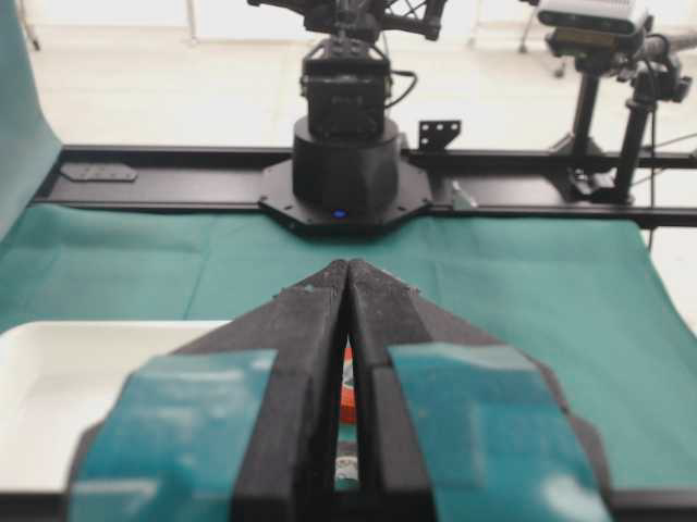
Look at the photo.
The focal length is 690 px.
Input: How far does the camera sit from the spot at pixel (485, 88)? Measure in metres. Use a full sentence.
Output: The estimated depth of the spot at pixel (485, 88) from the camera is 3.375 m.
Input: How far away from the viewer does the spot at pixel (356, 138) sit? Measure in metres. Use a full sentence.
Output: From where the picture was taken, the spot at pixel (356, 138) is about 0.789 m away.
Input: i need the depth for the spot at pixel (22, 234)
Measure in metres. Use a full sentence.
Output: Along the camera's viewing axis, the spot at pixel (22, 234) is 0.765 m out.
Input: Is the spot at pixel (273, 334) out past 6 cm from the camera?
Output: Yes
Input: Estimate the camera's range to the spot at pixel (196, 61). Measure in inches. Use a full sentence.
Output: The spot at pixel (196, 61) appears at a camera distance of 143.8 in.
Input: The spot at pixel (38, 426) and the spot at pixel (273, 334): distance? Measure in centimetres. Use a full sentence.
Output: The straight-line distance between the spot at pixel (38, 426) and the spot at pixel (273, 334) is 3.7 cm.
